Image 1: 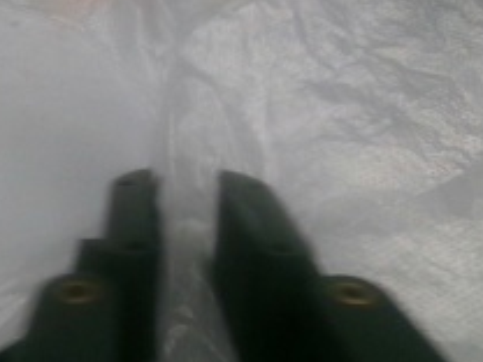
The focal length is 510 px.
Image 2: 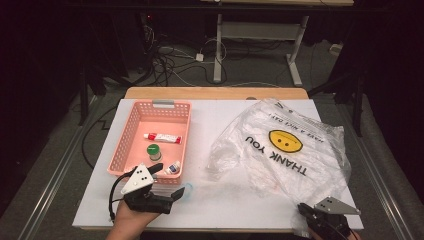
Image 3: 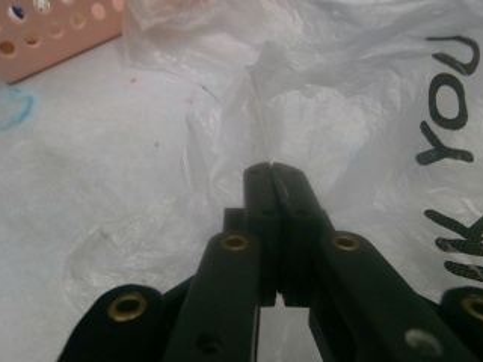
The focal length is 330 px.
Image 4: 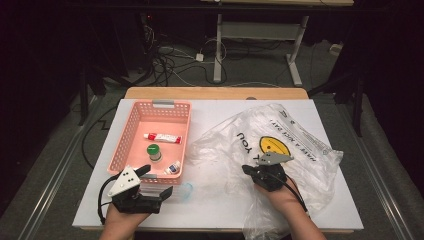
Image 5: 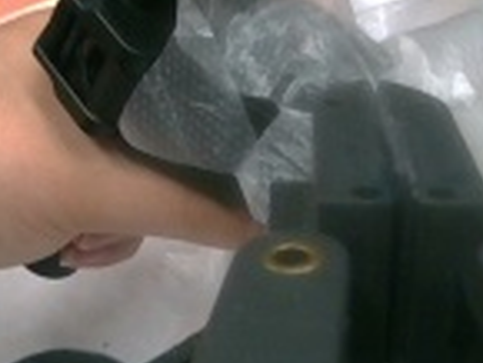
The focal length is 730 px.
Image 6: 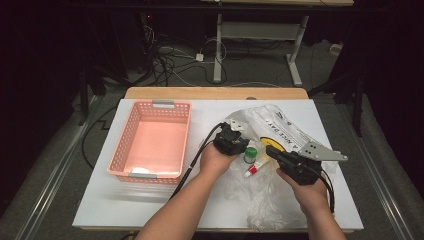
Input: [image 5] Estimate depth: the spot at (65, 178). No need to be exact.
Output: 0.19 metres
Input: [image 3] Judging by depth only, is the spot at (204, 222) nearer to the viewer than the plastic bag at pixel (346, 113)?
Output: yep
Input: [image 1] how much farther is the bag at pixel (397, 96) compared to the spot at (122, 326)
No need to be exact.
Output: 0.05 metres
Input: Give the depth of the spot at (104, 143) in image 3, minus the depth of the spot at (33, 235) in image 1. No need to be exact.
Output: 0.07 metres
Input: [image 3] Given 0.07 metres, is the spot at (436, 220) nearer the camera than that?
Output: nope
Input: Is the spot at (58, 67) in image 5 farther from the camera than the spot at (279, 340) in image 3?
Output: yep
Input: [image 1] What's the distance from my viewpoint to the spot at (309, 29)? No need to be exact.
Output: 0.13 metres
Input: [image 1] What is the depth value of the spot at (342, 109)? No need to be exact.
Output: 0.12 metres
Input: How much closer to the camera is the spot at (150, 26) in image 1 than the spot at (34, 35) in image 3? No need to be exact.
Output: 0.07 metres
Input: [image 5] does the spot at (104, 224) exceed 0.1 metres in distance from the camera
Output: yep
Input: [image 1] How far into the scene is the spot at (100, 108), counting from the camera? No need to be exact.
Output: 0.12 metres
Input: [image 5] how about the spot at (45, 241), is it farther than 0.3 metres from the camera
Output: nope
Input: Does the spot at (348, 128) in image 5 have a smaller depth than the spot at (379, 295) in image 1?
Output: nope
